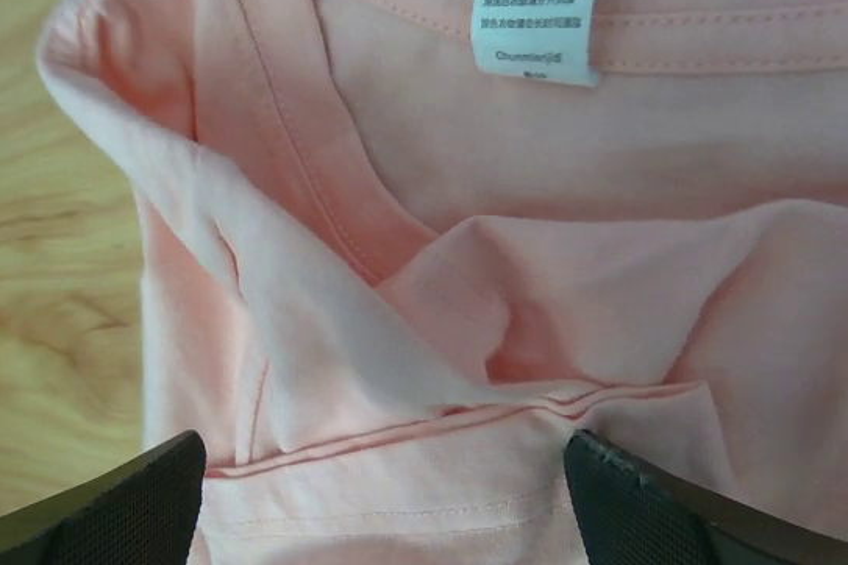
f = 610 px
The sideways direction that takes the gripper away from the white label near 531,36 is left.
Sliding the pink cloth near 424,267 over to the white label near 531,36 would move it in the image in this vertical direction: up.
